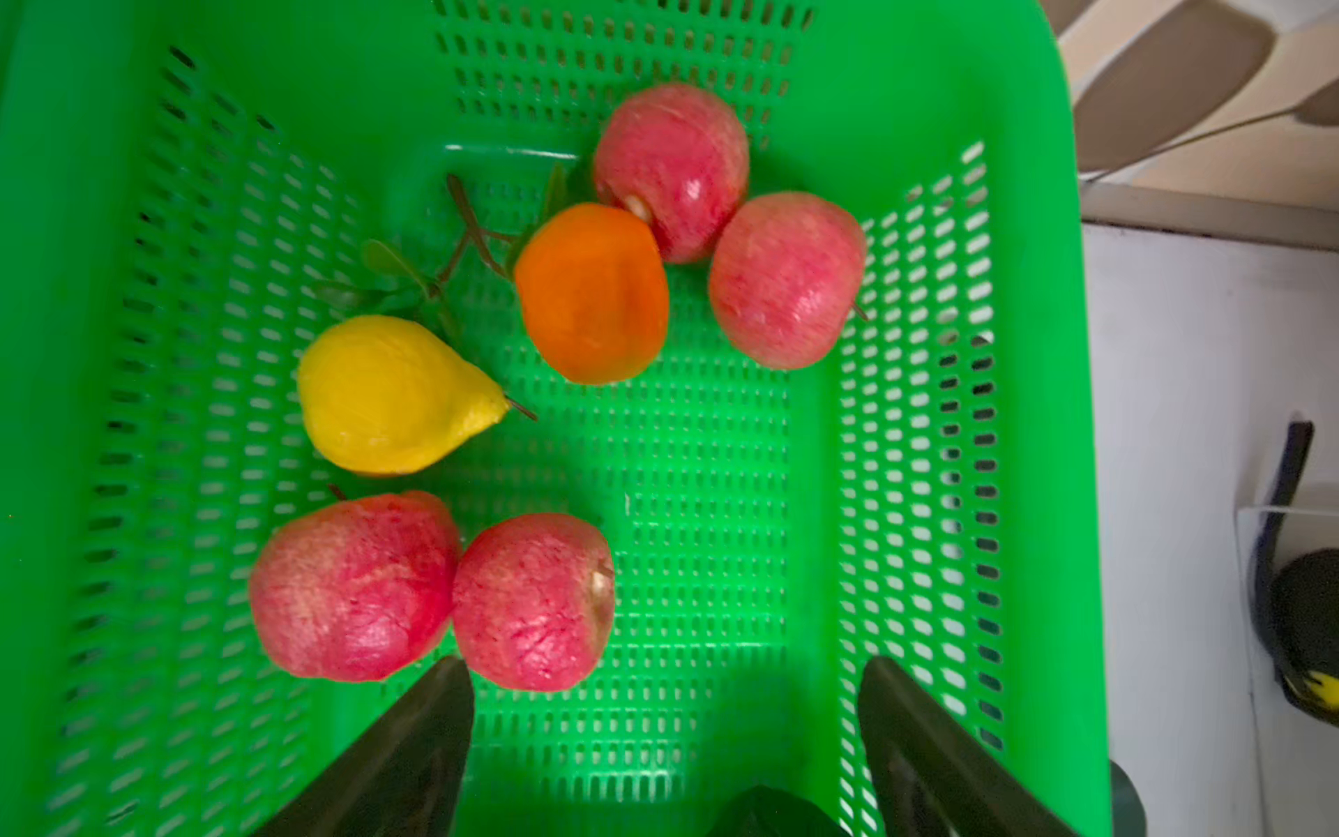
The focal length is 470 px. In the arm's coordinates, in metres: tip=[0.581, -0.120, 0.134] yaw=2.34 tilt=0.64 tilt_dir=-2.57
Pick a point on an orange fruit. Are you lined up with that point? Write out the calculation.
Orange fruit: at (590, 293)
Spot straight below the gripper: (629, 589)
Offset right in the image ≈ -0.018 m
Offset up in the image ≈ 0.097 m
Image right, in the arm's axes = (cos(yaw), sin(yaw)) = (cos(2.34), sin(2.34)) = (-0.696, 0.718)
Image up, in the arm's axes = (-sin(yaw), cos(yaw)) = (-0.718, -0.696)
Move = offset right × image right + offset up × image up = -0.018 × (-0.696, 0.718) + 0.097 × (-0.718, -0.696) = (-0.057, -0.080) m
Target = tip + move = (0.581, -0.120) + (-0.057, -0.080) = (0.524, -0.200) m
Distance to move = √((-0.057)² + (-0.080)²) = 0.098 m
Lined up (within 0.02 m)? 0.098 ≥ 0.02, so no
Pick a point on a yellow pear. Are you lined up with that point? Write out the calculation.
Yellow pear: at (391, 395)
Spot straight below the gripper: (629, 589)
Offset right in the image ≈ -0.080 m
Offset up in the image ≈ 0.067 m
Image right, in the arm's axes = (cos(yaw), sin(yaw)) = (cos(2.34), sin(2.34)) = (-0.696, 0.718)
Image up, in the arm's axes = (-sin(yaw), cos(yaw)) = (-0.718, -0.696)
Move = offset right × image right + offset up × image up = -0.080 × (-0.696, 0.718) + 0.067 × (-0.718, -0.696) = (0.008, -0.104) m
Target = tip + move = (0.581, -0.120) + (0.008, -0.104) = (0.589, -0.224) m
Distance to move = √(0.008² + (-0.104)²) = 0.104 m
Lined up (within 0.02 m)? 0.104 ≥ 0.02, so no
